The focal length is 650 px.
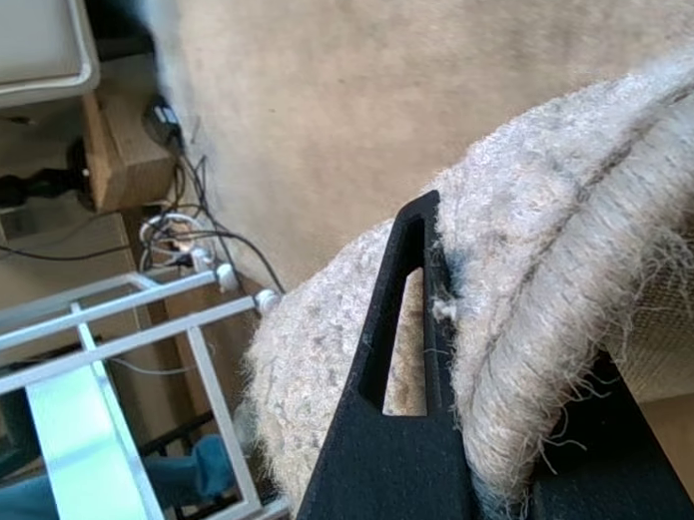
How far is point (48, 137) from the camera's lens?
6.187 feet

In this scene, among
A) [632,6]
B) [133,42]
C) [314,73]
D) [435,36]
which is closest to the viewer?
[632,6]

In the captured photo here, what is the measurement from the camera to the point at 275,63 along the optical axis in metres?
0.881

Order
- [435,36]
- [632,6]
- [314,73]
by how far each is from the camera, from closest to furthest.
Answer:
[632,6], [435,36], [314,73]

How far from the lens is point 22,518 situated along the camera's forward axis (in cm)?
137.7

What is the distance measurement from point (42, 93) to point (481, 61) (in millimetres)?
1063

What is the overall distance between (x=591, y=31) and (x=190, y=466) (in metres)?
1.392

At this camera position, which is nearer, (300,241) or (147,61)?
(300,241)

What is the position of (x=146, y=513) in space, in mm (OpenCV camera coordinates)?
(-338, 428, 1108)

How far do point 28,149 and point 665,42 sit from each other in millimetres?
1876

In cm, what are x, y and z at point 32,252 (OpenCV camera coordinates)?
(-94.5, -2.2, 200.3)

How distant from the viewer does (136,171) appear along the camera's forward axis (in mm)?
1469

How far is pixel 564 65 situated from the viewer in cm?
43.2

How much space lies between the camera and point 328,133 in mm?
802

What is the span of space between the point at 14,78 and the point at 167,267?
0.523 m

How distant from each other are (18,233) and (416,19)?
177.1cm

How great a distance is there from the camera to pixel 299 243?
0.988 m

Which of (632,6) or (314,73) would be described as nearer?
(632,6)

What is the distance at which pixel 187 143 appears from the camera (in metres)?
1.402

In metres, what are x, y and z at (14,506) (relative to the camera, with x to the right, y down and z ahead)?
(-0.691, 0.514, 1.389)

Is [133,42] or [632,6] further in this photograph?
[133,42]

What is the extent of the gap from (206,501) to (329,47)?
1169 mm

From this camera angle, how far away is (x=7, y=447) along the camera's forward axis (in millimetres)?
2422
